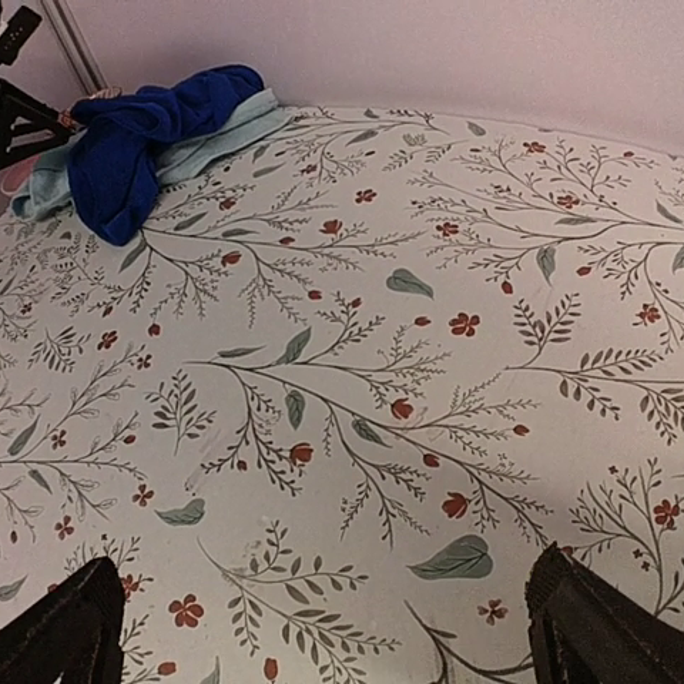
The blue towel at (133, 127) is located 0.428m from the end effector's fingertips.
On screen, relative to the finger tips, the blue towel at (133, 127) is higher.
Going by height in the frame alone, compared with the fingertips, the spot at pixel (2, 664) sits lower.
